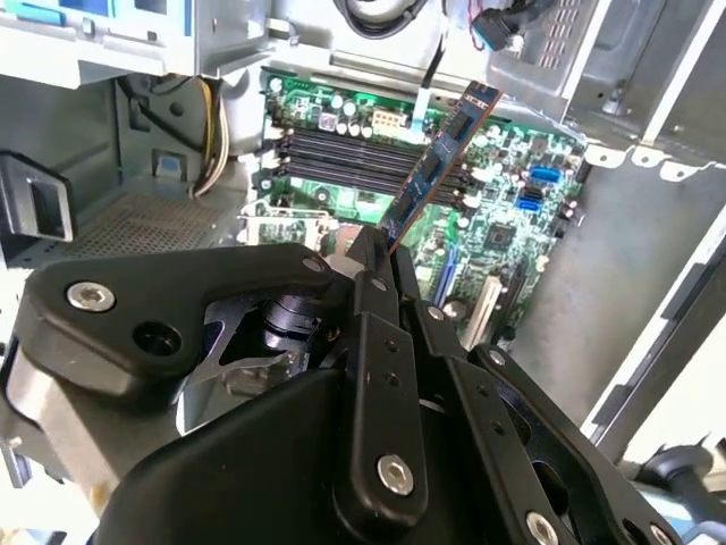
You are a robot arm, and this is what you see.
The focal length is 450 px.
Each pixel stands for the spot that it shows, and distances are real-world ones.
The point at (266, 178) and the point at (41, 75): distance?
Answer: 17.5 centimeters.
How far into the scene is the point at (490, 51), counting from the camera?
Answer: 30.9 centimeters.
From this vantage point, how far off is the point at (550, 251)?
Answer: 37.1 centimeters.
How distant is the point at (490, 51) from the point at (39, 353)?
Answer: 32.4 centimeters.
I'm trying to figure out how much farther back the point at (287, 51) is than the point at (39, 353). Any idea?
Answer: 23.8 centimeters.
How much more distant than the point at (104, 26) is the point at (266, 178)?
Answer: 17.7 centimeters.
